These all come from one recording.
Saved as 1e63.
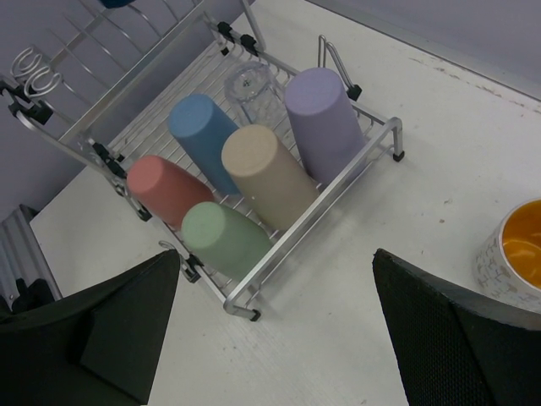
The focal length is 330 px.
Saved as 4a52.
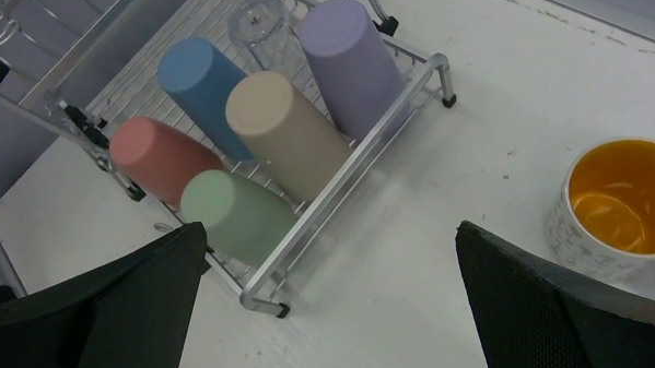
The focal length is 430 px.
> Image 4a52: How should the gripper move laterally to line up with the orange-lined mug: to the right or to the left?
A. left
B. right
B
